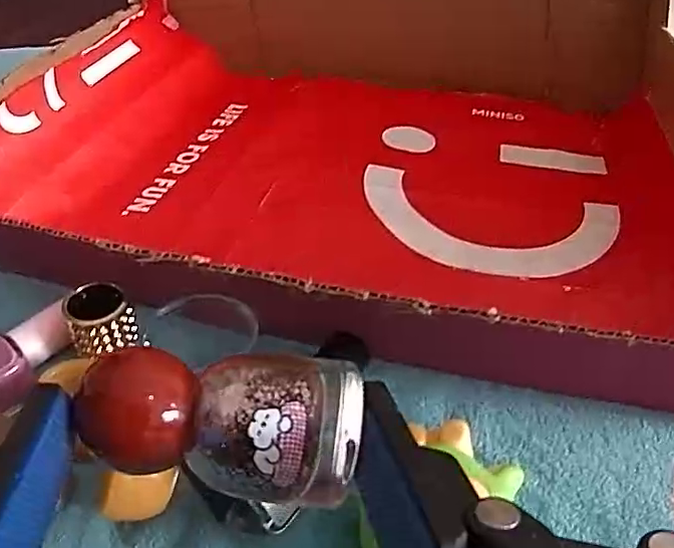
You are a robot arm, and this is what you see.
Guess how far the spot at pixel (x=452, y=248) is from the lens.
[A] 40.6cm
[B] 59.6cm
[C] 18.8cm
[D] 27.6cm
D
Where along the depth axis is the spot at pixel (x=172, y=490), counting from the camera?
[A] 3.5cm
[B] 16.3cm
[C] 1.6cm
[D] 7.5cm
B
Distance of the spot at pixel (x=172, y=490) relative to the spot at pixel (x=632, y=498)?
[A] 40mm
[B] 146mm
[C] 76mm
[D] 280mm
B
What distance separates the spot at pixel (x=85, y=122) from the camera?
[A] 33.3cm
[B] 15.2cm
A
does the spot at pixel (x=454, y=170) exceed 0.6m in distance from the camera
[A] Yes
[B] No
B
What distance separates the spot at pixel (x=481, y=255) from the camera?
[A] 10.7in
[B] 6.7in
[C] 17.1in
A
